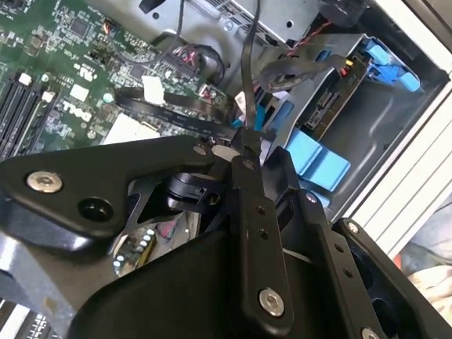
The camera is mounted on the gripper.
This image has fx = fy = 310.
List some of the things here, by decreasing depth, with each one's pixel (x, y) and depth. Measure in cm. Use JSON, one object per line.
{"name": "black memory slot", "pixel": [35, 128], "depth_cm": 28.1}
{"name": "black memory slot", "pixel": [25, 112], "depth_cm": 26.9}

